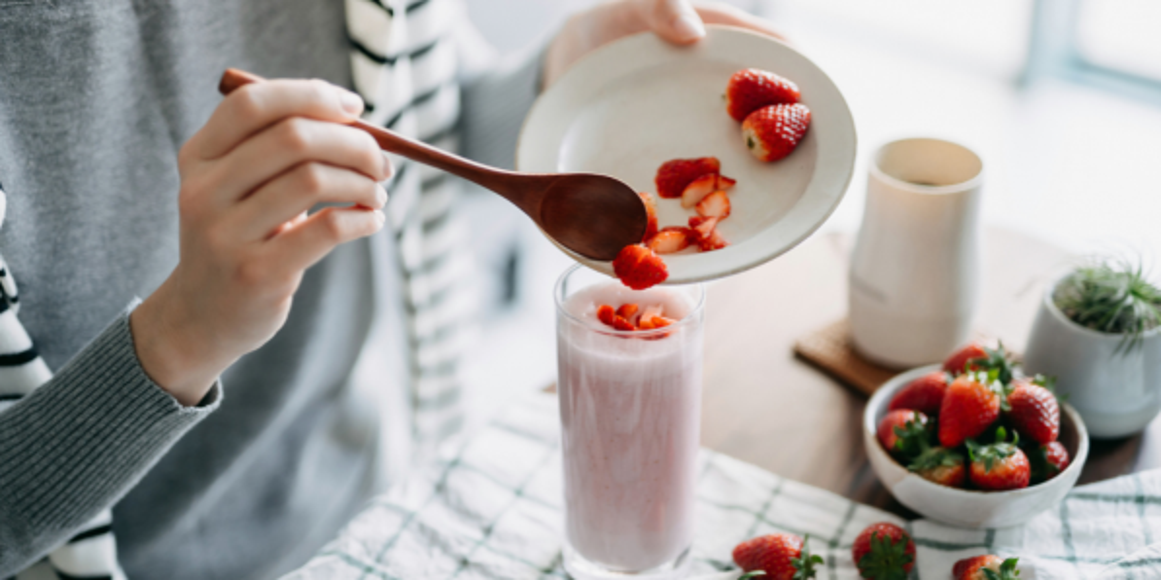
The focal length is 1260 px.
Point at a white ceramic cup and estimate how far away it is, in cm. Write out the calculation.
Pixel: (916, 253)
Endpoints: (901, 366), (932, 139)
Apparent size = √((932 − 901)² + (366 − 139)²) = 229 px
Physical size ≈ 14.3 cm
Distance from the camera = focal length × physical size ÷ apparent size = 1260 × 14.3 ÷ 229 = 78.7 cm
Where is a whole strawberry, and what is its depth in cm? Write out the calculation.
Pixel: (967, 407)
Endpoints: (944, 446), (988, 376)
Apparent size = √((988 − 944)² + (446 − 376)²) = 83 px
Physical size ≈ 4.4 cm
Distance from the camera = focal length × physical size ÷ apparent size = 1260 × 4.4 ÷ 83 = 66.8 cm
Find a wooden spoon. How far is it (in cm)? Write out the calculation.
Pixel: (541, 197)
Endpoints: (222, 76), (642, 232)
Apparent size = √((642 − 222)² + (232 − 76)²) = 448 px
Physical size ≈ 22.2 cm
Distance from the camera = focal length × physical size ÷ apparent size = 1260 × 22.2 ÷ 448 = 62.4 cm
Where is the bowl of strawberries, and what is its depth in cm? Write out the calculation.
Pixel: (975, 440)
Endpoints: (864, 425), (1086, 456)
Apparent size = √((1086 − 864)² + (456 − 425)²) = 224 px
Physical size ≈ 12.0 cm
Distance from the camera = focal length × physical size ÷ apparent size = 1260 × 12.0 ÷ 224 = 67.5 cm
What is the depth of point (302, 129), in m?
0.540
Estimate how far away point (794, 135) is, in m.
0.671
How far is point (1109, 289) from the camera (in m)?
0.721
